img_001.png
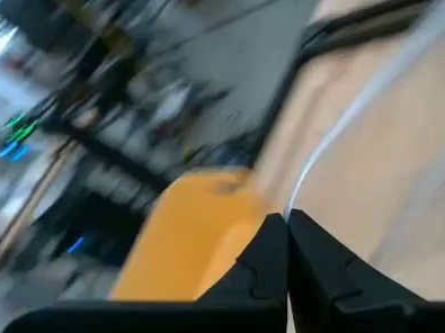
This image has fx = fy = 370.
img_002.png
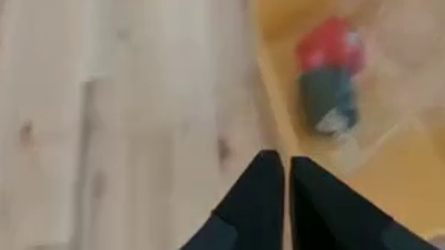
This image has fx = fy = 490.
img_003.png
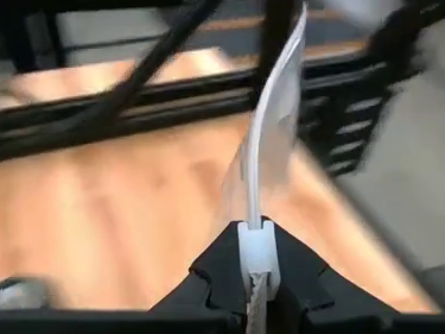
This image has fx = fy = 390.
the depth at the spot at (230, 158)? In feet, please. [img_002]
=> The camera is 1.6 ft from the spot at (230, 158).
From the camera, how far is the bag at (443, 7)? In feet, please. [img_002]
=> The depth is 1.3 ft.
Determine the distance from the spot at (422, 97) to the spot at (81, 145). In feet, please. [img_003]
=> Estimated: 7.6 ft.
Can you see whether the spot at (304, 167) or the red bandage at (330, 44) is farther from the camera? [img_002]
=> The red bandage at (330, 44) is the farther one.
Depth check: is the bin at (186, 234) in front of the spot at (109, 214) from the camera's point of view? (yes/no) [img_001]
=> yes
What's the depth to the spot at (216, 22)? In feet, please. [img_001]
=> 13.2 ft from the camera.
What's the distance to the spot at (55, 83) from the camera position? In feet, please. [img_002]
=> That's 1.6 ft.
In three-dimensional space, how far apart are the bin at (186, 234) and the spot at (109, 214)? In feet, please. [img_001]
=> About 6.9 ft apart.
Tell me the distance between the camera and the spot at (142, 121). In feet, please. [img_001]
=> About 10.7 ft.
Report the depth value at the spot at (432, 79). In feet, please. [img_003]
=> I'd say 8.1 ft.
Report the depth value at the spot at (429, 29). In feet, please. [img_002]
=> It's 1.3 ft away.
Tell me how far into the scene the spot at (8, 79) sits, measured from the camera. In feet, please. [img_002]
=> Estimated at 1.6 ft.
